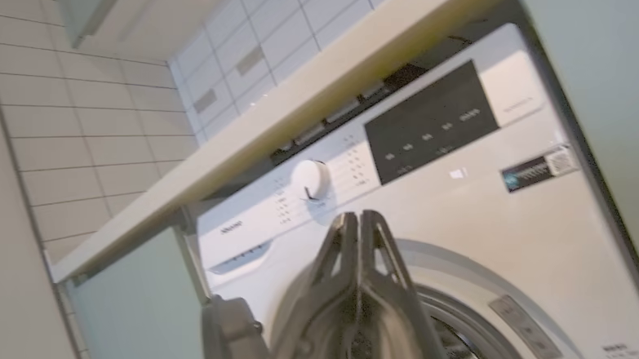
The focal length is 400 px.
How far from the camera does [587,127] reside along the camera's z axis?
325 millimetres

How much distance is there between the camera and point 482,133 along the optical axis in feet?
1.312

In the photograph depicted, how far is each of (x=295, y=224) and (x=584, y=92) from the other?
415 millimetres

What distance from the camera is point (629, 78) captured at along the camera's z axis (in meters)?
0.300

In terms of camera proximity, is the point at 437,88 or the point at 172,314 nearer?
the point at 437,88

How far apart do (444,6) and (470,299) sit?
0.311 meters

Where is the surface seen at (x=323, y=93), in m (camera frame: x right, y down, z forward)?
(0.005, -0.115, 0.533)

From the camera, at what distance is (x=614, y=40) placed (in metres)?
0.304

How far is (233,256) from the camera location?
703mm

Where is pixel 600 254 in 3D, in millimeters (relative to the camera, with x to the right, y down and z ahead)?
(244, 67, 323)

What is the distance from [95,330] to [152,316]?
0.264 meters

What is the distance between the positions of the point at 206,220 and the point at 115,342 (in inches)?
16.57

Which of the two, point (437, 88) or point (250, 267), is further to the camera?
point (250, 267)

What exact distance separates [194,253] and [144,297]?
0.617 feet

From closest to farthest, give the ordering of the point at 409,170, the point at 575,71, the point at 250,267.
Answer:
1. the point at 575,71
2. the point at 409,170
3. the point at 250,267

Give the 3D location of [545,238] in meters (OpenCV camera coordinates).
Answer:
(0.211, 0.056, 0.354)

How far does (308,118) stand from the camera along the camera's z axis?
0.584 m

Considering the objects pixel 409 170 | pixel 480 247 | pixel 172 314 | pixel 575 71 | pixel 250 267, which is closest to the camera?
pixel 575 71

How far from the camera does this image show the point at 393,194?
0.478 m

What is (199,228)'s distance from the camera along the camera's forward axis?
0.769 meters

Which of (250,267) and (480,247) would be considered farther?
(250,267)

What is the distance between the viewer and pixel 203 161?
2.301 ft

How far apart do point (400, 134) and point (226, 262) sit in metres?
0.407
